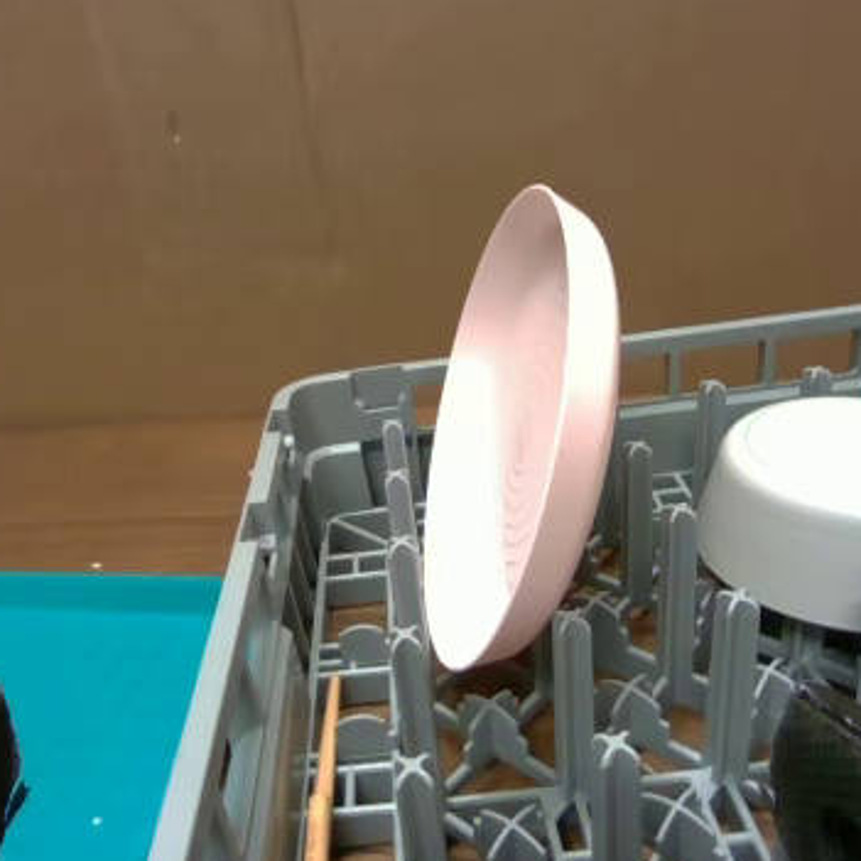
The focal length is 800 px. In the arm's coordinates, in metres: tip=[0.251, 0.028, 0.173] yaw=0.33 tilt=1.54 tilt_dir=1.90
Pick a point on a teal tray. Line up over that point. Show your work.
Teal tray: pixel (89, 641)
Spot straight below the gripper: below the picture
Offset right in the picture ≈ -0.183 m
Offset up in the picture ≈ 0.254 m
Picture right, in the arm's axes = (cos(yaw), sin(yaw)) = (cos(0.33), sin(0.33)) = (0.946, 0.324)
Picture up, in the arm's axes = (-sin(yaw), cos(yaw)) = (-0.324, 0.946)
Move = offset right · picture right + offset up · picture up = -0.183 · (0.946, 0.324) + 0.254 · (-0.324, 0.946) = (-0.255, 0.181) m
Target = tip + move = (0.251, 0.028) + (-0.255, 0.181) = (-0.004, 0.209) m
Length of the move = √((-0.255)² + 0.181²) = 0.313 m
Lined up before moving (within 0.02 m)? 0.313 ≥ 0.02, so no
